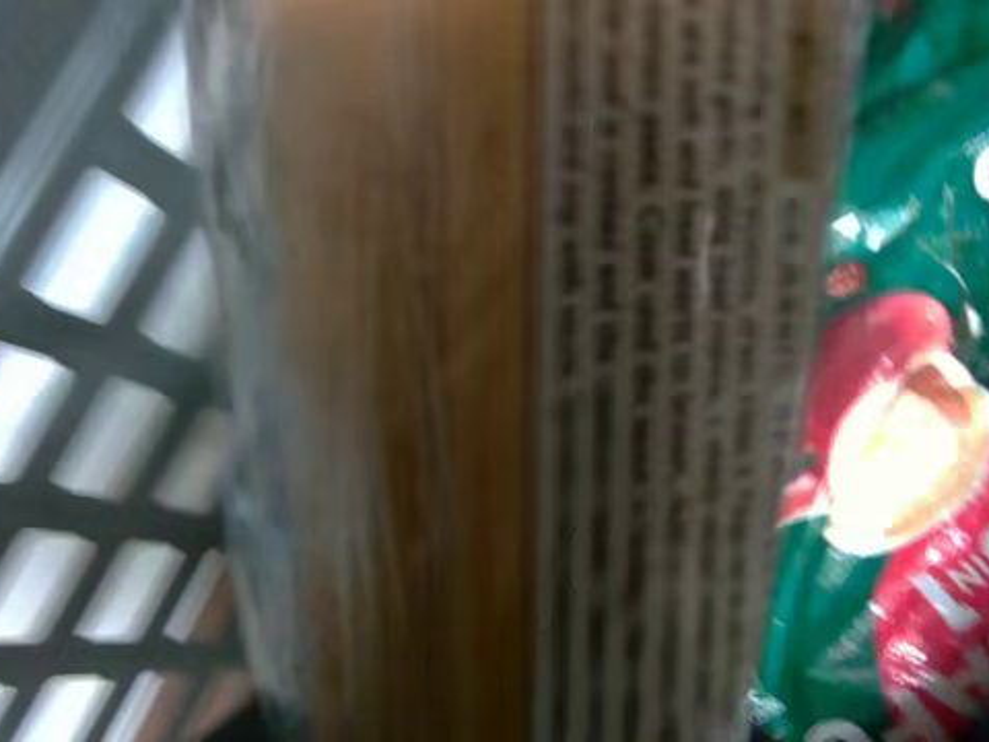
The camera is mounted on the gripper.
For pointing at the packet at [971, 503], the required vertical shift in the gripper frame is down.
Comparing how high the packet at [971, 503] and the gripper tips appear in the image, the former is higher.
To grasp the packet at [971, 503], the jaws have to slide right.
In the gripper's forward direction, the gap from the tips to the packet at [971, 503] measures 6 cm.
